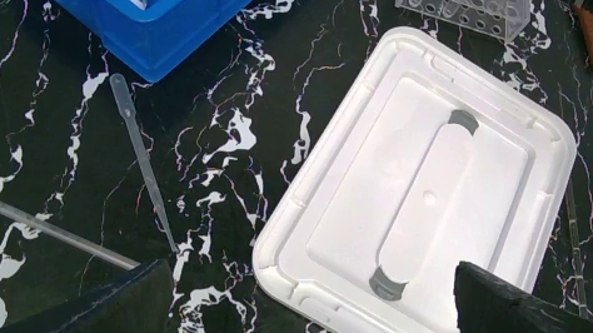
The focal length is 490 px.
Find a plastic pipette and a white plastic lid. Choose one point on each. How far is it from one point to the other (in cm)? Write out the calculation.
Plastic pipette: at (118, 81), depth ≈ 39.5 cm
White plastic lid: at (437, 169), depth ≈ 44.0 cm
Gap in the image plane ≈ 27.9 cm
Depth gap = 44.0 - 39.5 = 4.5 cm
Distance = sqrt(gap in the image plane^2 + depth gap^2) = sqrt(27.9^2 + 4.5^2) = 28.3 cm
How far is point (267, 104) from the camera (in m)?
0.427
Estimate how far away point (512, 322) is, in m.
0.104
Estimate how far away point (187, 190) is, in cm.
38.5
